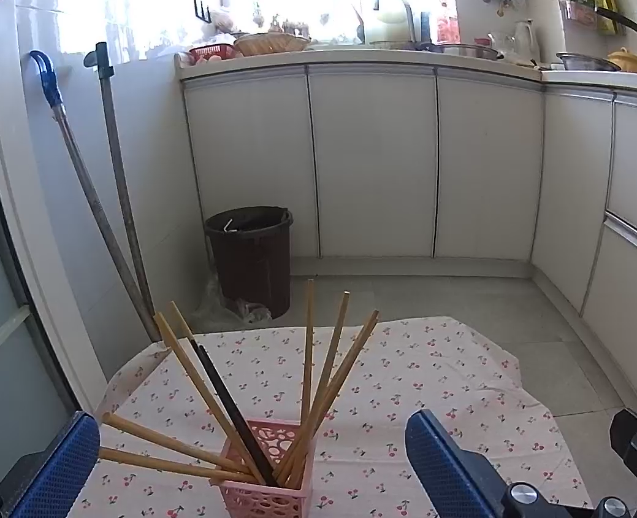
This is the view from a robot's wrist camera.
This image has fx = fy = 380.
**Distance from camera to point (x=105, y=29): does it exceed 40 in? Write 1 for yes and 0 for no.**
0

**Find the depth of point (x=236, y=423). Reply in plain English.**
Its depth is about 11.4 in.

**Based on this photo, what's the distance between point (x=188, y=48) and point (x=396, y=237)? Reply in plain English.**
Around 38.7 in.

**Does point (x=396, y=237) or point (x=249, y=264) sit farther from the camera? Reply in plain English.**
I'd go with point (x=396, y=237).

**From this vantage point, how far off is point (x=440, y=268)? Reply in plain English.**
The camera is 52.2 in from point (x=440, y=268).

